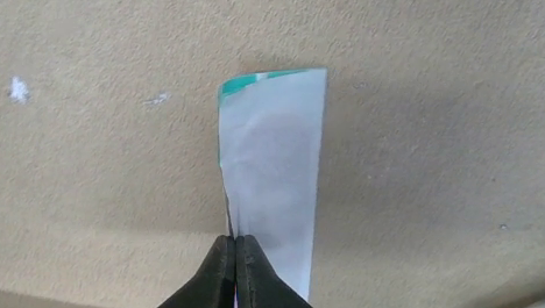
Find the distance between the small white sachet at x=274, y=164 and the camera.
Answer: 148 mm
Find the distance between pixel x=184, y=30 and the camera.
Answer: 130 mm
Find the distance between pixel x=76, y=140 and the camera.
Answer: 139 mm
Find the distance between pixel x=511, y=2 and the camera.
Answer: 136 mm
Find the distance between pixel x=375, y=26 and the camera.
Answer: 135 mm
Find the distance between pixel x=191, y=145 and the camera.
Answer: 144 mm
